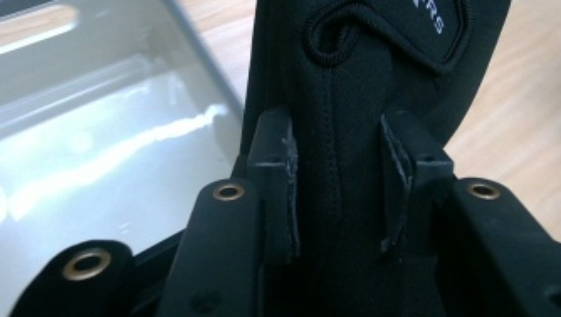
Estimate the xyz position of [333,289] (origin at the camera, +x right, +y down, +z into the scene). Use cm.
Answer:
(1.4, 3.4, 9.6)

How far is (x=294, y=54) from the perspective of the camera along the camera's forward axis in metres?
0.09

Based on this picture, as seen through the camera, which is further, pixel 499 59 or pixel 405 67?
pixel 499 59

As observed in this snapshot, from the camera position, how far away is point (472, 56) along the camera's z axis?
11.5 centimetres

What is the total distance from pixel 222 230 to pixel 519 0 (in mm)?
497

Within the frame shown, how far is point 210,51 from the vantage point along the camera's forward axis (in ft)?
1.04

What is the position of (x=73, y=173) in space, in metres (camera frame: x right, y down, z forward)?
(-0.148, 0.010, 0.271)

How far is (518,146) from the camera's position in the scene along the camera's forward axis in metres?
0.34

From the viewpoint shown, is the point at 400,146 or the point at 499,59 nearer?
the point at 400,146

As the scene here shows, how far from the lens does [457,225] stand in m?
0.07

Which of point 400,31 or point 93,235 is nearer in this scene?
point 400,31

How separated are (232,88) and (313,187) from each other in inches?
9.03

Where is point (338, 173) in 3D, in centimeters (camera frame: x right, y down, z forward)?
(1.5, 0.4, 9.2)

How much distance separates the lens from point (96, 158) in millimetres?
276

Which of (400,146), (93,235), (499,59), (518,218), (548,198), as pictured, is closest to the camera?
(518,218)

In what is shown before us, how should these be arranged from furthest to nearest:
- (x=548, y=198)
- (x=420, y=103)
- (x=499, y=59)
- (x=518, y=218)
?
1. (x=499, y=59)
2. (x=548, y=198)
3. (x=420, y=103)
4. (x=518, y=218)

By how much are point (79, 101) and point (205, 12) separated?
131 mm

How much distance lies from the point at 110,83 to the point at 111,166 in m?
0.07

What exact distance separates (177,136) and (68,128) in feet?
0.26

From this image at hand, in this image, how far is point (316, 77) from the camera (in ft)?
0.30

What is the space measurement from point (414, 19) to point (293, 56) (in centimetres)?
3.8

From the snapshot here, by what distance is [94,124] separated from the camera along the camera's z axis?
0.28 metres

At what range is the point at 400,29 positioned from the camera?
97mm
